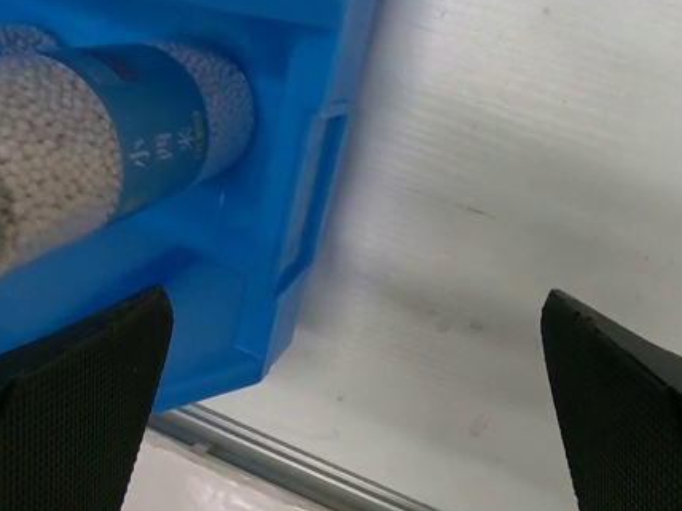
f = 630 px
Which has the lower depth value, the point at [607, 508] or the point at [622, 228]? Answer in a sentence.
I'd say the point at [607, 508].
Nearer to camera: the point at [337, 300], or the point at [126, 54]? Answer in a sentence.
The point at [126, 54] is closer.
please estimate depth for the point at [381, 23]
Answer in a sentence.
It's about 23.8 centimetres away.
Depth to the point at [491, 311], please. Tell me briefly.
26.5 centimetres or so.
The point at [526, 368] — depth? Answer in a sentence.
It's roughly 26.9 centimetres from the lens.
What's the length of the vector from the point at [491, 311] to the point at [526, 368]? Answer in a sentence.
They're about 3.1 centimetres apart.
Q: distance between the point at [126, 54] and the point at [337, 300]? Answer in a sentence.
The distance is about 13.8 centimetres.
